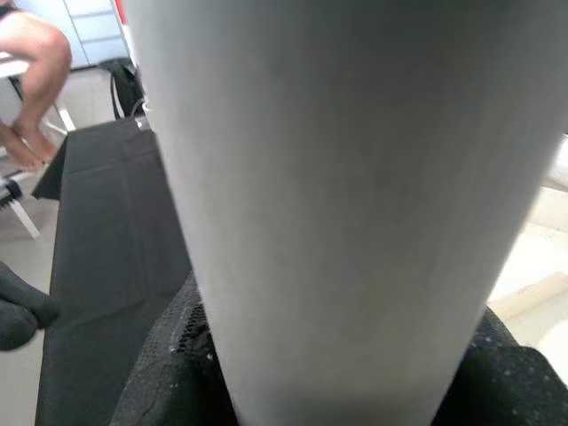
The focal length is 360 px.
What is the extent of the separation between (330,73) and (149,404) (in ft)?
0.17

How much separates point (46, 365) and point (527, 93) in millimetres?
407

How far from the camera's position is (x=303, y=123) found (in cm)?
4.2

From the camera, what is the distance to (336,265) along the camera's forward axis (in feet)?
0.16

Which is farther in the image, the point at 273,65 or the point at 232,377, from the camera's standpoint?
the point at 232,377

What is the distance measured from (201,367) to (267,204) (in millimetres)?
32

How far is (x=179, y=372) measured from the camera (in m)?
0.06

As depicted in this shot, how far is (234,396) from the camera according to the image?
0.06 metres

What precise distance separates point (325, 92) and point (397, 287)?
28 mm

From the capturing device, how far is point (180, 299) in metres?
0.07

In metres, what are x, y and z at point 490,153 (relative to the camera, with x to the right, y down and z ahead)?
(0.024, -0.006, 0.043)

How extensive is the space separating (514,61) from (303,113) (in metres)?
0.02

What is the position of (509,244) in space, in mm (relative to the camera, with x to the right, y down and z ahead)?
(33, 5, 54)

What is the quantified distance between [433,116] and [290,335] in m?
0.04

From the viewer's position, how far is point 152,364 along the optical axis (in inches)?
2.34

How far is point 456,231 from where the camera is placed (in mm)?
47

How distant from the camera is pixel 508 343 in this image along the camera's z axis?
63 millimetres

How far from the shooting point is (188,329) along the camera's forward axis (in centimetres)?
6.4

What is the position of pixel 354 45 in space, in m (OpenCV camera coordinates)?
(0.007, -0.017, 0.038)
